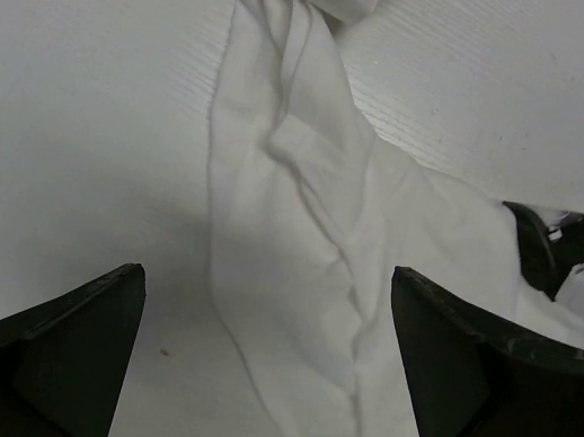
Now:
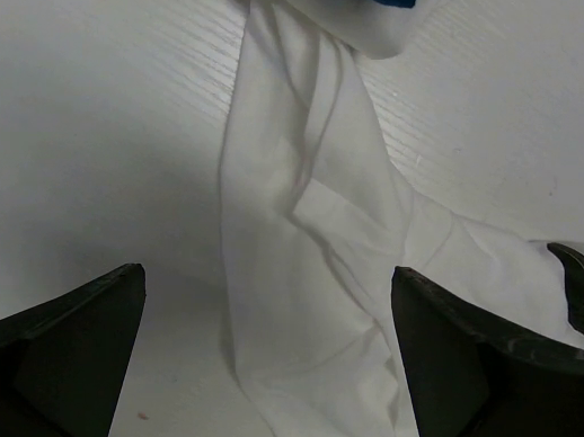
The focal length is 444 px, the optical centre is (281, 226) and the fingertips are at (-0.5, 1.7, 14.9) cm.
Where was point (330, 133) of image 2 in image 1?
[300, 71]
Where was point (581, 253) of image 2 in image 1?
[532, 210]
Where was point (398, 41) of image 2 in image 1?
[367, 5]
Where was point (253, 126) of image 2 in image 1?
[239, 73]
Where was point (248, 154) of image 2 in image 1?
[235, 96]
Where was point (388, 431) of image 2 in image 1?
[348, 367]
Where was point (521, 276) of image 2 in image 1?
[475, 223]
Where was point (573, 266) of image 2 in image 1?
[524, 220]
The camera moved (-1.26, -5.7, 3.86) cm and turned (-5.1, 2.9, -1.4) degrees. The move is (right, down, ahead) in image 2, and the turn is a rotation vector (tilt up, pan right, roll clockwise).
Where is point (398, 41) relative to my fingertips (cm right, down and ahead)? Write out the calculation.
Match in image 1: (367, 5)
Lens distortion: small
Corrected for the turn = (367, 5) rotated by (5.1, -2.9, 1.4) degrees = (354, -42)
Parallax in y = -42 − 41 = -83 px
Pixels from centre = -42 − 226 = -268 px
Depth = (focal length × move down − pixels from centre × move ahead) ÷ parallax = (444 × (-5.7) − (-268) × 3.86) ÷ (-83) = (-2530.8 − (-1034.48)) ÷ (-83) = -1496.32 ÷ (-83) = 18.0 cm
Right of the camera = (x − centre x) × depth ÷ focal length = (398 − 281) × 18.0 ÷ 444 = 4.7 cm
Down from the camera = (y − centre y) × depth ÷ focal length = (41 − 226) × 18.0 ÷ 444 = -7.5 cm
From the fingertips = (right, down, depth) − fingertips = (4.7, -7.5, 18.0) − (-0.5, 1.7, 14.9) = (5.2, -9.2, 3.1) cm
Would the fingertips close on that exact spot? no
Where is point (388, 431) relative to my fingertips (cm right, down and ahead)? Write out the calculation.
Match in image 1: (348, 367)
Lens distortion: small
Corrected for the turn = (348, 367) rotated by (5.1, -2.9, 1.4) degrees = (321, 325)
Parallax in y = 325 − 431 = -106 px
Pixels from centre = 325 − 226 = 99 px
Depth = (focal length × move down − pixels from centre × move ahead) ÷ parallax = (444 × (-5.7) − 99 × 3.86) ÷ (-106) = (-2530.8 − 382.14) ÷ (-106) = -2912.94 ÷ (-106) = 27.5 cm
Right of the camera ≈ 6.7 cm
Down from the camera ≈ 12.9 cm
From the fingertips = (right, down, depth) − fingertips = (6.7, 12.9, 27.5) − (-0.5, 1.7, 14.9) = (7.2, 11.2, 12.6) cm
Would the fingertips close on that exact spot? no
